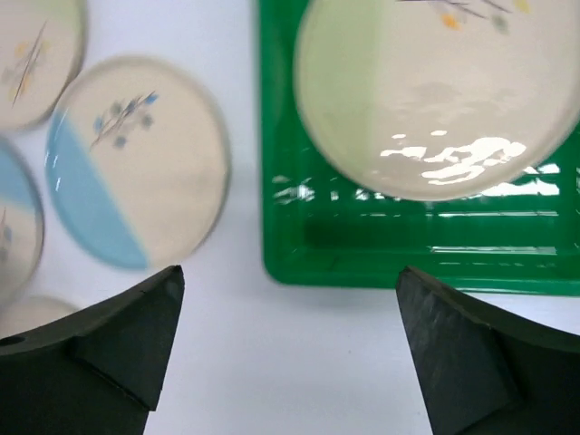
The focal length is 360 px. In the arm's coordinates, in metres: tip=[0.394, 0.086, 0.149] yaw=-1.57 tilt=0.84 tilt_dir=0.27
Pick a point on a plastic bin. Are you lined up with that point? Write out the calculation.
Plastic bin: at (362, 245)
Spot straight below the gripper: (344, 236)
Error right in the image ~ 0.015 m
Error up in the image ~ -0.007 m
Image right, in the arm's axes = (cos(yaw), sin(yaw)) = (cos(-1.57), sin(-1.57)) = (0.001, -1.000)
Image up, in the arm's axes = (-sin(yaw), cos(yaw)) = (1.000, 0.001)
Move = error right * image right + error up * image up = 0.015 * (0.001, -1.000) + (-0.007) * (1.000, 0.001) = (-0.007, -0.015) m
Goal = tip + move = (0.394, 0.086) + (-0.007, -0.015) = (0.387, 0.071) m
Distance to move = sqrt((-0.007)**2 + (-0.015)**2) = 0.017 m
Lined up (within 0.02 m)? 0.017 < 0.02, so yes
